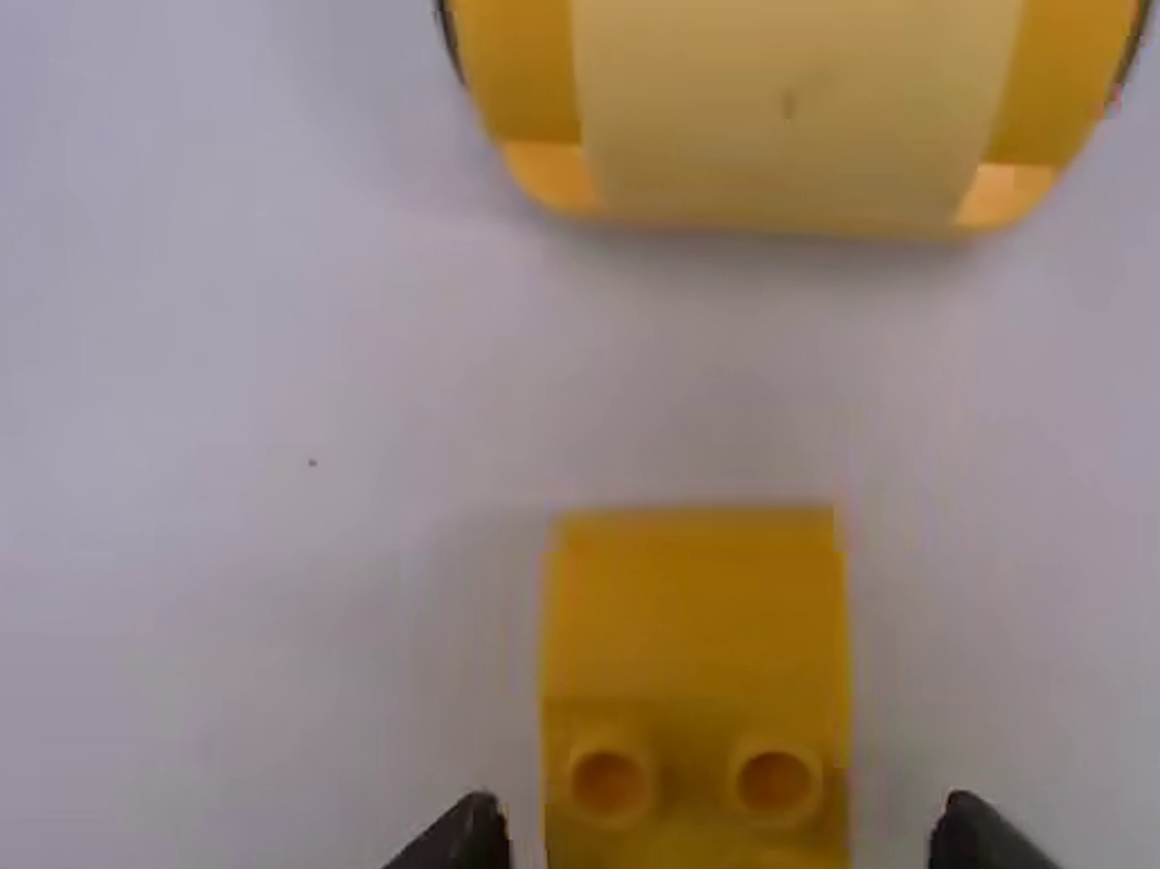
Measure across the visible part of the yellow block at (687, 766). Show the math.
True size ≈ 3.0 cm
Opposite edges: (540, 770), (849, 763)
Size in pixels = √((849 - 540)² + (770 - 763)²) = 309 px
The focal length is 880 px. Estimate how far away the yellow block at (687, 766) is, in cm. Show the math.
Distance from the camera = focal length × true size / size in pixels = 880 × 3.0 / 309 = 8.5 cm
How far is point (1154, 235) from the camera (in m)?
0.10
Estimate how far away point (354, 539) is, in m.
0.11
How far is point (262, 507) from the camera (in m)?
0.11
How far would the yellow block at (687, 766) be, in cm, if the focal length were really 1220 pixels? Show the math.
Distance from the camera = focal length × true size / size in pixels = 1220 × 3.0 / 309 = 11.8 cm
